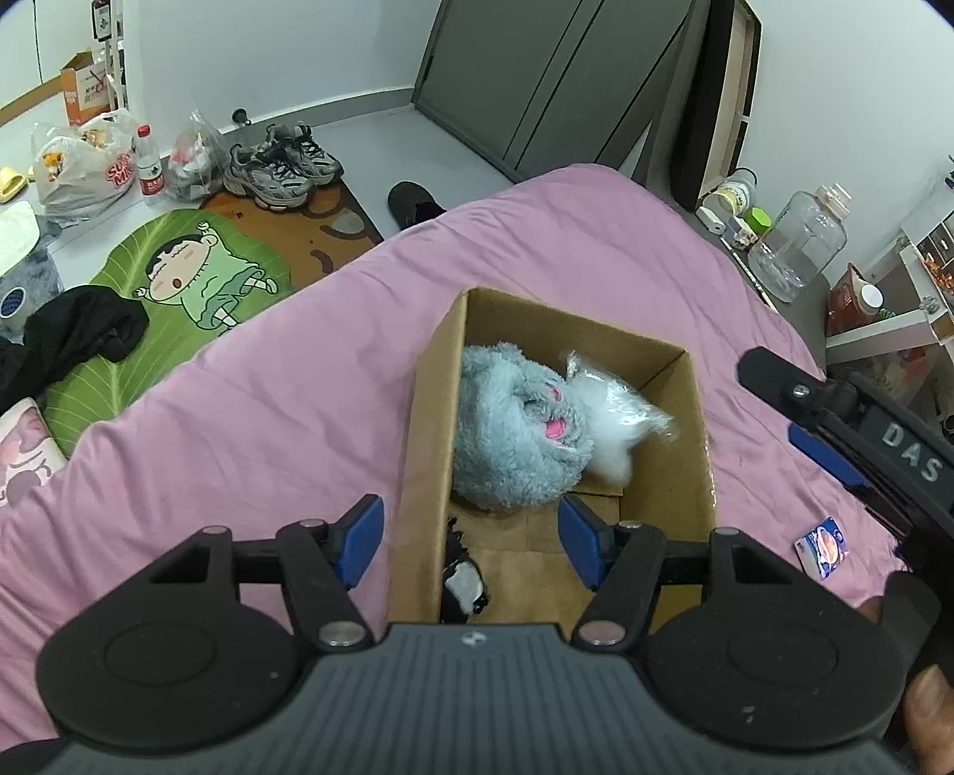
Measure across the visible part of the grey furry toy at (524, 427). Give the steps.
True size ≈ 8.0 cm
Edge pixels: (517, 506), (531, 360)
Size in the image = sqrt((531 - 517)^2 + (506 - 360)^2) = 147 px
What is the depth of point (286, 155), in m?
0.842
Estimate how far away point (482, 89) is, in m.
1.094
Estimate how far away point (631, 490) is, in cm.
28.3
